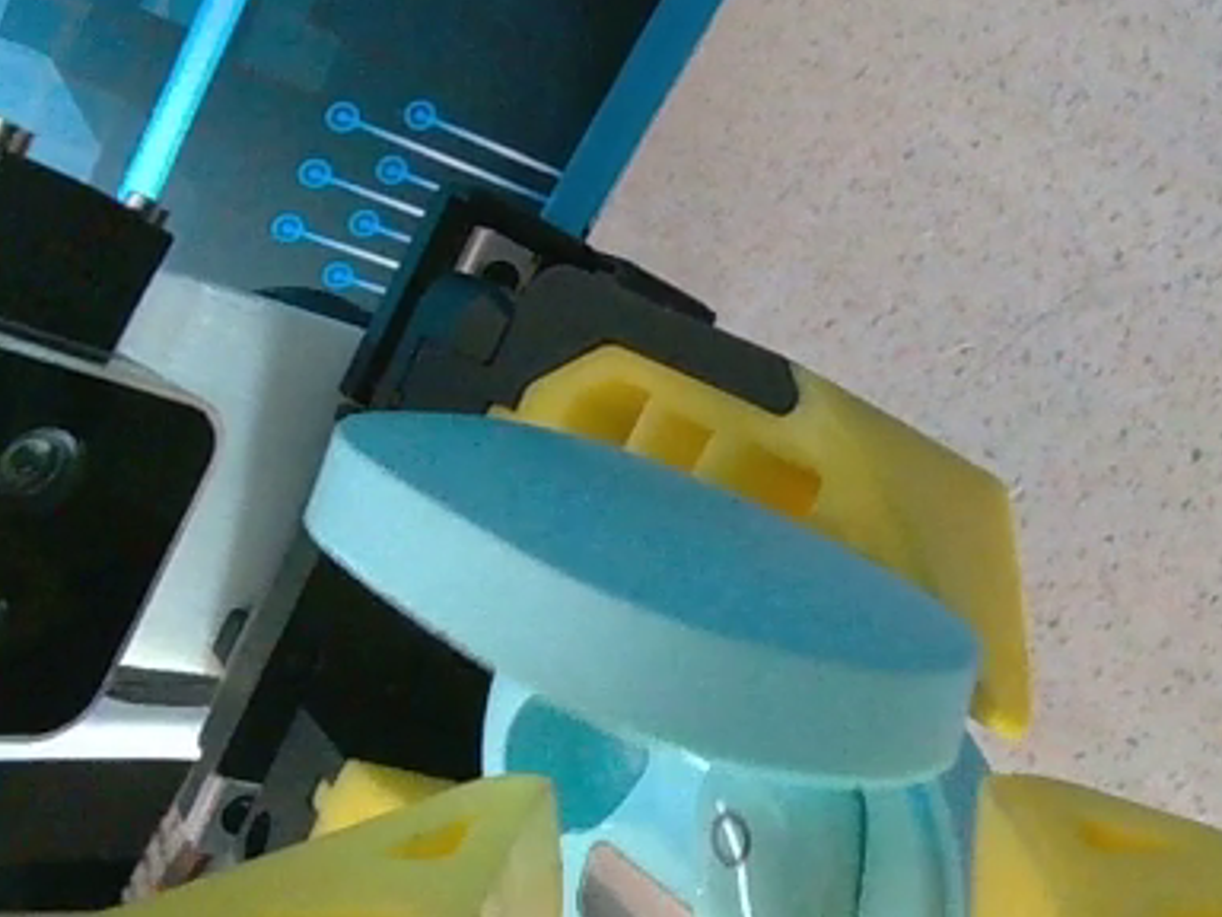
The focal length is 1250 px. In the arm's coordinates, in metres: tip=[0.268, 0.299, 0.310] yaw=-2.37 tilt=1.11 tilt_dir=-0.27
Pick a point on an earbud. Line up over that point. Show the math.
Earbud: at (781, 848)
Where the gripper would land: (848, 843)
Error right in the picture ≈ -0.007 m
Error up in the picture ≈ 0.000 m
Picture right, in the arm's axes = (cos(yaw), sin(yaw)) = (cos(-2.37), sin(-2.37)) = (-0.717, -0.697)
Picture up, in the arm's axes = (-sin(yaw), cos(yaw)) = (0.697, -0.717)
Move = error right × picture right + error up × picture up = -0.007 × (-0.717, -0.697) + 0.000 × (0.697, -0.717) = (0.005, 0.005) m
New position = tip + move = (0.268, 0.299) + (0.005, 0.005) = (0.273, 0.304) m
Length of the move = √(0.005² + 0.005²) = 0.007 m
Already lined up (within 0.02 m)? 0.007 < 0.02, so yes
